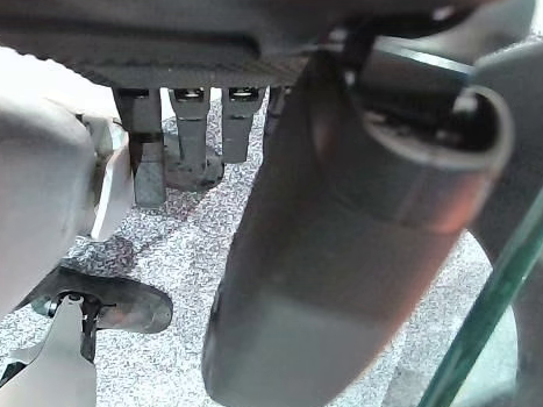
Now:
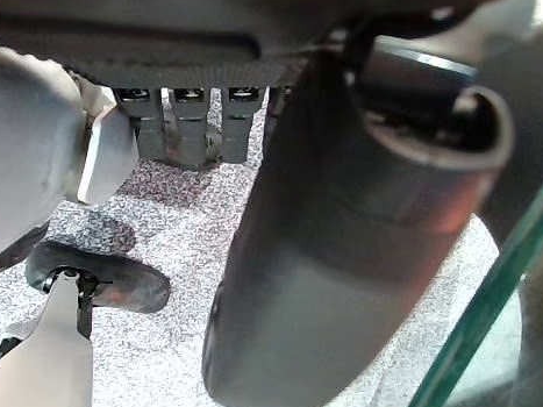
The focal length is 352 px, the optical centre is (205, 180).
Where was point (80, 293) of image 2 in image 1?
[84, 316]
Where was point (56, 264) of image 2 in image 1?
[60, 289]
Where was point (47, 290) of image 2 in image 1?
[51, 314]
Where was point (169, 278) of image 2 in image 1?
[171, 298]
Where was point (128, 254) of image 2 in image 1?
[130, 275]
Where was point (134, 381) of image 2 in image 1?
[140, 402]
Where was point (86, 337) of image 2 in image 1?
[89, 360]
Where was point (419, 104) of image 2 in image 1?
on the gripper
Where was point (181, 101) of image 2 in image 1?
on the gripper
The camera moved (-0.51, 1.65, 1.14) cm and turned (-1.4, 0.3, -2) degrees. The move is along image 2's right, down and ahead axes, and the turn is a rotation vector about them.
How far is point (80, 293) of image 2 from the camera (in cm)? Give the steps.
Match in image 1: (84, 316)
Lens distortion: small
Without the rotation = (84, 316) rotated by (1.4, -0.3, 2) degrees = (79, 302)
Parallax in y = 302 - 293 = 9 px, too small to triangulate
Depth ~ 43.5 cm
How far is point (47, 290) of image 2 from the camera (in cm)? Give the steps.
Match in image 1: (51, 314)
Lens distortion: small
Without the rotation = (51, 314) rotated by (1.4, -0.3, 2) degrees = (46, 299)
Parallax in y = 299 - 290 = 9 px, too small to triangulate
Depth ~ 45.9 cm
